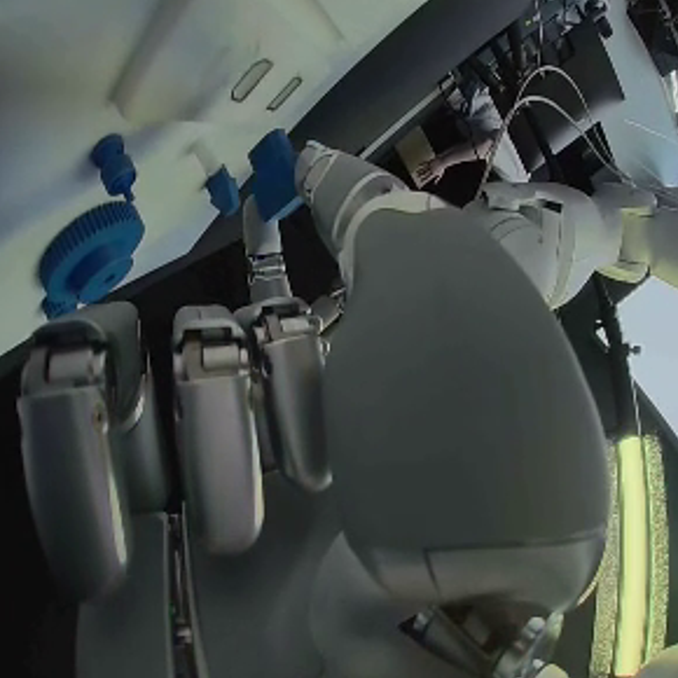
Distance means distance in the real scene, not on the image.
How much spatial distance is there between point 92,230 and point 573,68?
1.496 meters

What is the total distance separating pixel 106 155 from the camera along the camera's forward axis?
0.298 feet

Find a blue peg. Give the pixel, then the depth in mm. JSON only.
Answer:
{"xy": [108, 153], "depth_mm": 91}

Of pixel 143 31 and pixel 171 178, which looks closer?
pixel 143 31

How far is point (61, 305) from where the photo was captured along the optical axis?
0.135 meters

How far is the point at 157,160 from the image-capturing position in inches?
5.11

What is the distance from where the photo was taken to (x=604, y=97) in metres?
0.828

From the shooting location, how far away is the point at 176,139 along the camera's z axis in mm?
127

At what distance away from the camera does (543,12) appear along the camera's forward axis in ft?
2.496

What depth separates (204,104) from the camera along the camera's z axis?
108mm

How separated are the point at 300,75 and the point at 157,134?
0.261 ft

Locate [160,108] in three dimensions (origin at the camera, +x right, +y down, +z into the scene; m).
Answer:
(-0.066, -0.064, 0.090)

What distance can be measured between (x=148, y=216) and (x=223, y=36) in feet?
0.401

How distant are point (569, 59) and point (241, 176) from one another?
1.384 metres

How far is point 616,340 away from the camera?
496 mm

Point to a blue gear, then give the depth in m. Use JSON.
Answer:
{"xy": [90, 256], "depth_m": 0.125}

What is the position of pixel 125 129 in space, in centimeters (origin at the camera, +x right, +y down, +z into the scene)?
(-8.4, -6.2, 9.4)

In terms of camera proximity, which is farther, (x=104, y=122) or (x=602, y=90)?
(x=602, y=90)

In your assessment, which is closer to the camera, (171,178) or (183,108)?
(183,108)
